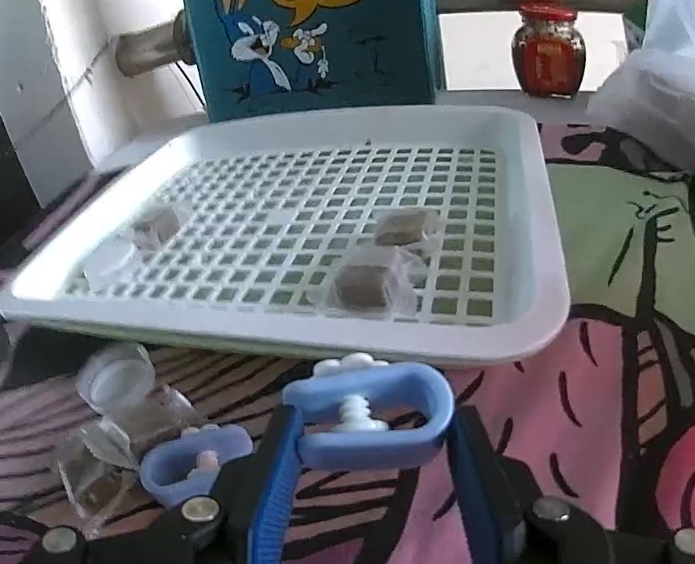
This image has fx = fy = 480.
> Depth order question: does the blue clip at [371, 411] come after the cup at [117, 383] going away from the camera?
no
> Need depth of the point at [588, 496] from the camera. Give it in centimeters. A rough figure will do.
14cm
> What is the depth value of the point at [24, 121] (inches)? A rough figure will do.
20in
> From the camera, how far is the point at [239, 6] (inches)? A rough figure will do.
17in
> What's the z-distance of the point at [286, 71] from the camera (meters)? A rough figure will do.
0.48m
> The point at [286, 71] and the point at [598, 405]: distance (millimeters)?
443mm
